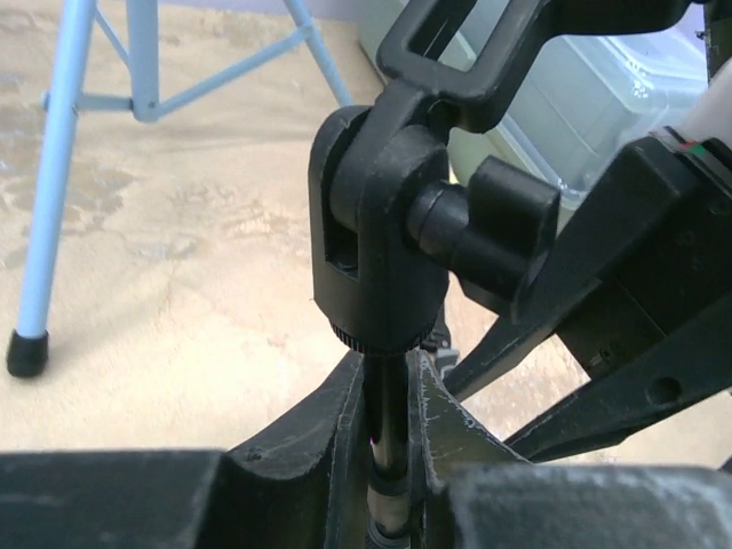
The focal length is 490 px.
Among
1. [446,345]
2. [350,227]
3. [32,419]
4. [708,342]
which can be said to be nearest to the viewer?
[350,227]

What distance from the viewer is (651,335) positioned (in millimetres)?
149

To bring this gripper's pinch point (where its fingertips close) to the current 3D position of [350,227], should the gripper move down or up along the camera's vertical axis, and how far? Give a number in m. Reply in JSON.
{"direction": "up", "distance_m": 0.032}

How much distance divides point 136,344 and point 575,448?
11.51 inches

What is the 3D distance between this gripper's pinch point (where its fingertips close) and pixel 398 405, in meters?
0.047

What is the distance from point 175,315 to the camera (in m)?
0.364

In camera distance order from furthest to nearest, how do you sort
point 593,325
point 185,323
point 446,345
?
point 446,345, point 185,323, point 593,325

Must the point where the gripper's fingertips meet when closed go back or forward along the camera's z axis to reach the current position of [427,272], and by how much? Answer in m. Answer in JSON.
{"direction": "back", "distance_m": 0.071}

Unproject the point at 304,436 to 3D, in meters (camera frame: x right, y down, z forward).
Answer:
(-0.010, 0.027, 0.082)

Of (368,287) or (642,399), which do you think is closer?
(368,287)

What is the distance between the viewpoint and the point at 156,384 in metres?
0.332

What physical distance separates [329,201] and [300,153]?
0.450 meters

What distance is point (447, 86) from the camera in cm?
6.7

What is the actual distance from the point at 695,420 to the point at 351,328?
51.4 cm

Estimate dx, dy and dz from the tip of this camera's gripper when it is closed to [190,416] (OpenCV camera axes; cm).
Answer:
(-11.9, 6.6, 17.8)

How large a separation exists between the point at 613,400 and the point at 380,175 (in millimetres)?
114

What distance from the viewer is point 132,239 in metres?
0.390

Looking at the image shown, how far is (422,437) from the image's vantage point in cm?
8.1

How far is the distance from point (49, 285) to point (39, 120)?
0.207m

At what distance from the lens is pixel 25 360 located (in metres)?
0.302

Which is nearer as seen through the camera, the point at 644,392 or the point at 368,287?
the point at 368,287

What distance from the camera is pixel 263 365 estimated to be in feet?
1.182

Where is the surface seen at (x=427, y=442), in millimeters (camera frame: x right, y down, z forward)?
(10, 27, 78)

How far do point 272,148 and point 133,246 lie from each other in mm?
172

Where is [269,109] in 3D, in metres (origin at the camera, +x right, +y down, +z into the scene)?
(-0.100, -0.174, 0.531)

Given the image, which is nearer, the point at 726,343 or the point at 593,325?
the point at 726,343

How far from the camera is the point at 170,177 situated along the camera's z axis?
0.437m
